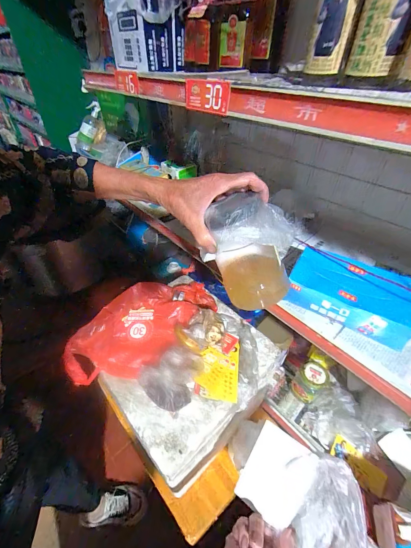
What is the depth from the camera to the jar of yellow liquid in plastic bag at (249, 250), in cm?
36.5
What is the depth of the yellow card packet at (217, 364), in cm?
45.3
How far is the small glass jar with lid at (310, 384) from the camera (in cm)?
64.8
